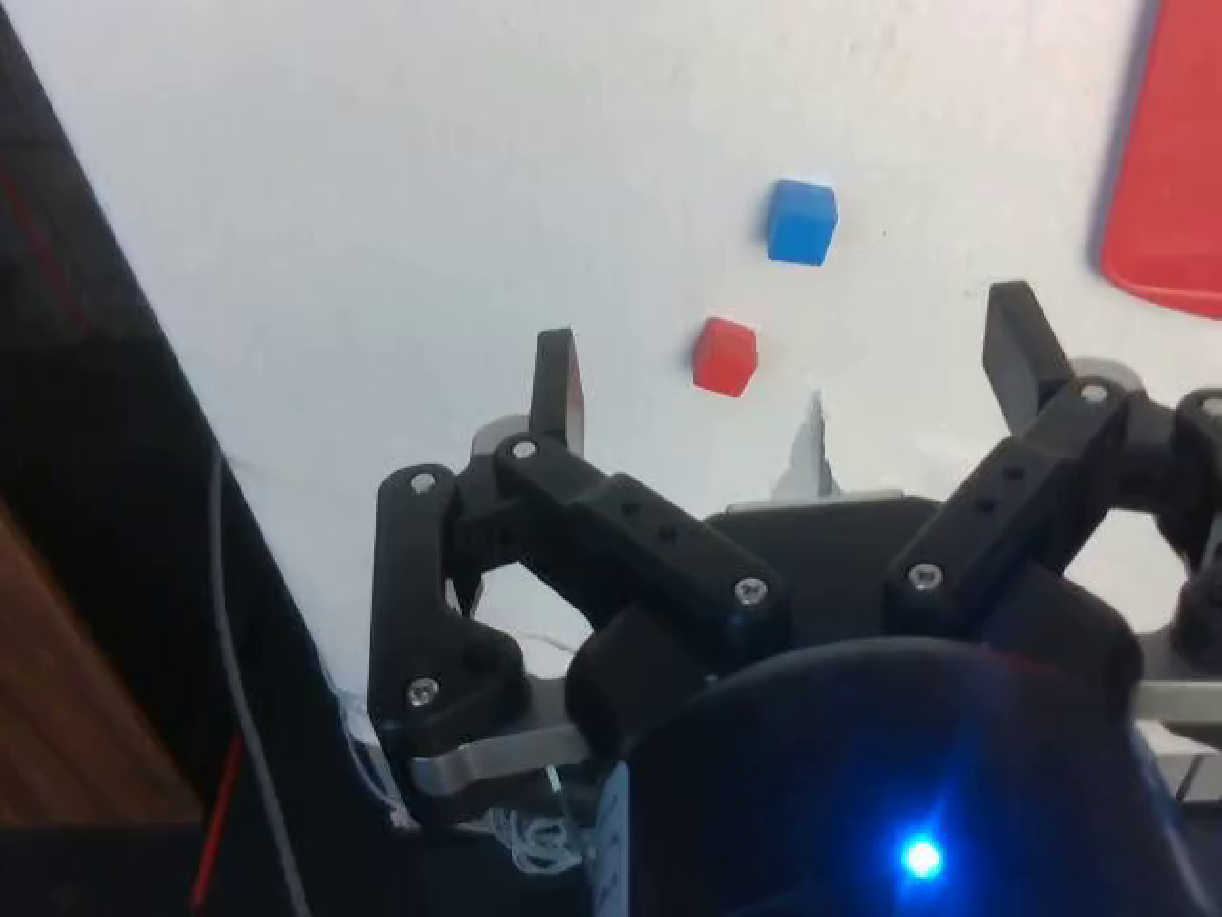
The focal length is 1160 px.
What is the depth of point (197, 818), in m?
1.200
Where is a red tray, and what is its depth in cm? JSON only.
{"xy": [1175, 172], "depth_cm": 57.3}
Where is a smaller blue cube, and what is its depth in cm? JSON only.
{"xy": [802, 218], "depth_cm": 57.7}
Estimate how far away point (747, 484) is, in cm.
75.5
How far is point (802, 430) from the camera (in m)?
0.719
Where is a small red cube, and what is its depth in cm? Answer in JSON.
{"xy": [724, 356], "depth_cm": 63.8}
